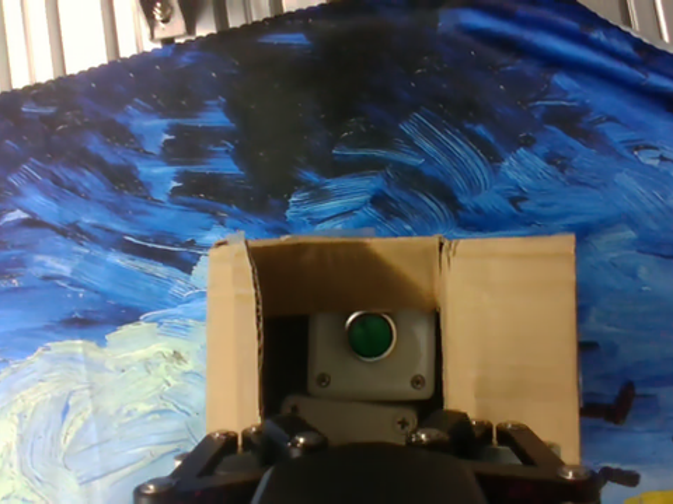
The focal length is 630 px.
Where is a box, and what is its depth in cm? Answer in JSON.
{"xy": [494, 284], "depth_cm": 28.1}
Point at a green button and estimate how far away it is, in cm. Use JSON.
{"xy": [369, 328], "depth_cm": 32.7}
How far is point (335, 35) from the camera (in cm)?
43.8
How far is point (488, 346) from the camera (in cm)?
27.9
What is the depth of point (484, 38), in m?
0.432
